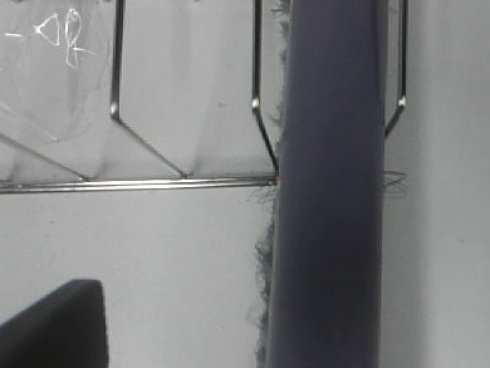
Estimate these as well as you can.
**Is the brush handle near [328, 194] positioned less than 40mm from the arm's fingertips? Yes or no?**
No.

